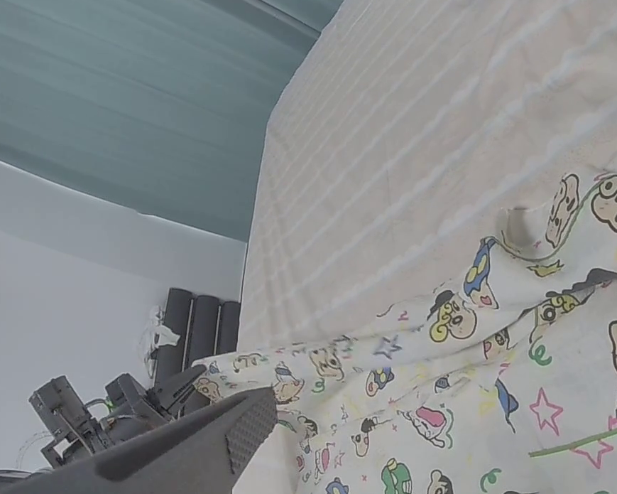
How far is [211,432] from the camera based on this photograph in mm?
78

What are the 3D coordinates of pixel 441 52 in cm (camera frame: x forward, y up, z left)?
(45.8, 27.9, -17.6)

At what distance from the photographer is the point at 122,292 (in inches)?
92.98

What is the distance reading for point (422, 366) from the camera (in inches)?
12.49

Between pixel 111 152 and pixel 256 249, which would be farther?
pixel 111 152

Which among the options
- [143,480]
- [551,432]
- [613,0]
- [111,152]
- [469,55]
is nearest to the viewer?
[143,480]

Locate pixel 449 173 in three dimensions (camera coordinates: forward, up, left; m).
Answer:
(0.374, 0.079, -0.150)

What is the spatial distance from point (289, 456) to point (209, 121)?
1.777 metres

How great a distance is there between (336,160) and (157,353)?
78.57 inches

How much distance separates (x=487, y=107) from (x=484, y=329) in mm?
240

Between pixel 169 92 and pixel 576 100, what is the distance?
194.0 centimetres

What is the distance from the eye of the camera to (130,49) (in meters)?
1.608

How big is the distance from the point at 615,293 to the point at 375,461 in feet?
0.973

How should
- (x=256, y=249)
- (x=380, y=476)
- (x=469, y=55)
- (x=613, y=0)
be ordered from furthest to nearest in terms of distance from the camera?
(x=256, y=249)
(x=469, y=55)
(x=380, y=476)
(x=613, y=0)

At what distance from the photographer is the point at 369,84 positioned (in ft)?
2.197

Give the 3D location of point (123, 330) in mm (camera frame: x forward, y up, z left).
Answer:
(2308, -513, 1162)

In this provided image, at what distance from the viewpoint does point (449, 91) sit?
414 mm

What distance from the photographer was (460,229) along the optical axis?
1.109ft

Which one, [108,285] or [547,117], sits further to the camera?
[108,285]

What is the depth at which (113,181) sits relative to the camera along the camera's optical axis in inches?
91.91

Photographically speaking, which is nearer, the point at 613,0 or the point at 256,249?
the point at 613,0

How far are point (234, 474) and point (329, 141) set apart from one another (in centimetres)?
73.6

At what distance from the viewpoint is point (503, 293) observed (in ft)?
0.691
